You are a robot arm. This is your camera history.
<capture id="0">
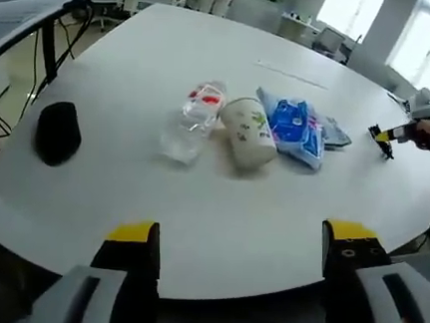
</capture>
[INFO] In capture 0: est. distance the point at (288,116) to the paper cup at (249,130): 0.140 m
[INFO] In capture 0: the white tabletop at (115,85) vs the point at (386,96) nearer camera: the white tabletop at (115,85)
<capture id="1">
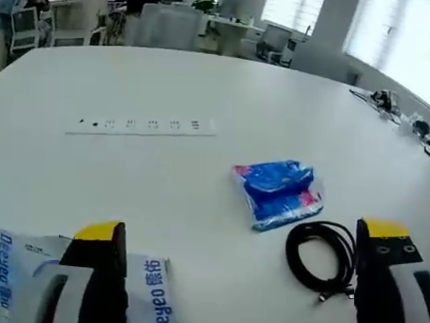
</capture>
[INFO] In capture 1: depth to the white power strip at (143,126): 0.369 m
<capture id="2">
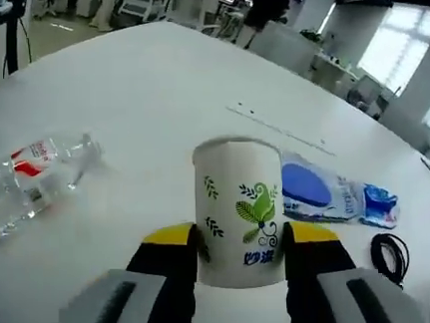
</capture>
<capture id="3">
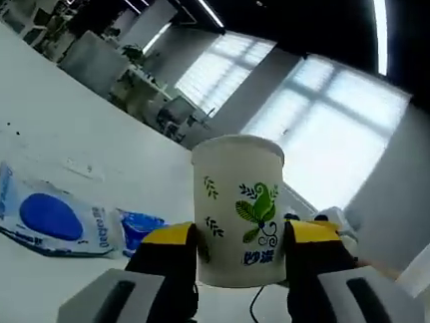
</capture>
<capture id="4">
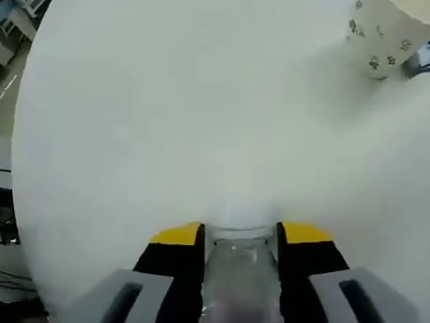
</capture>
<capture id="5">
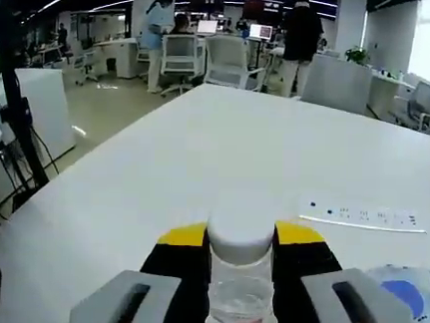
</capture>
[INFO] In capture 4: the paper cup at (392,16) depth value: 0.059 m
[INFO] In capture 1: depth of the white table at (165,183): 0.287 m
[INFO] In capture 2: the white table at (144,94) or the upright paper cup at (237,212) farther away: the white table
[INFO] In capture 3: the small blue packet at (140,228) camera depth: 0.375 m
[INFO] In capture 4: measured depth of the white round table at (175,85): 0.162 m
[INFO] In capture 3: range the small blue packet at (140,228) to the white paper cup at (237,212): 0.332 m
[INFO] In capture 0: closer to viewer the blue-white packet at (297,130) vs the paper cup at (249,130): the paper cup
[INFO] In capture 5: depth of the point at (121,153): 0.440 m
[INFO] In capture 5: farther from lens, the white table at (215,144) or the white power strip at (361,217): the white table
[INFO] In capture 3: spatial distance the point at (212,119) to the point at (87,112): 2.778 m
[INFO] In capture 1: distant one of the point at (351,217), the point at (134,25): the point at (134,25)
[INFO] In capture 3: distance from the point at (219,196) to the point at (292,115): 2.749 m
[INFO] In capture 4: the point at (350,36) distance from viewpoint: 0.109 m
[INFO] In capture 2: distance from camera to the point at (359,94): 2.359 m
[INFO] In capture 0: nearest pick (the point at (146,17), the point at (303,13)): the point at (146,17)
